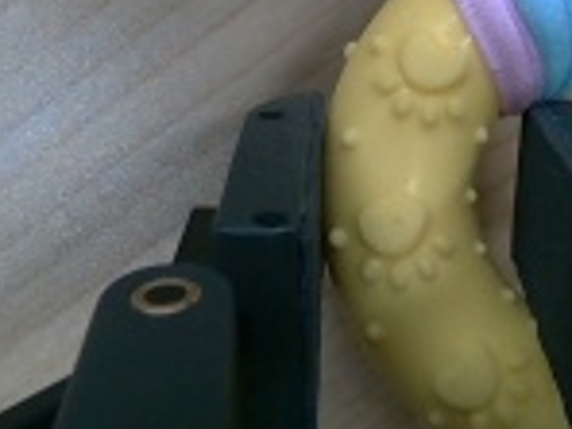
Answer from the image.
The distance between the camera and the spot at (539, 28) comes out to 76 millimetres.
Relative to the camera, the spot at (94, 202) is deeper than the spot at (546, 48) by 47 millimetres.
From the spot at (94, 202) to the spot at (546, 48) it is 72 millimetres.
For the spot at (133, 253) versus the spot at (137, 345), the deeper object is the spot at (133, 253).
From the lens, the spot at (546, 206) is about 80 millimetres away.
